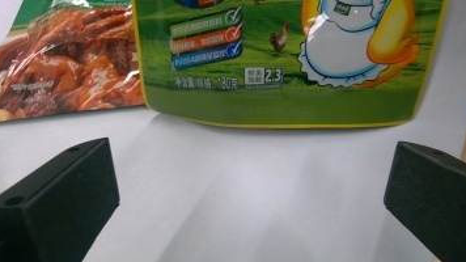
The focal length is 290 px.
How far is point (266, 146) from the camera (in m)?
0.16
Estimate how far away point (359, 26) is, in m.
0.15
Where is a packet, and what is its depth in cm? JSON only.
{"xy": [255, 63], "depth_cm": 15.1}
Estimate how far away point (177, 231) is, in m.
0.13
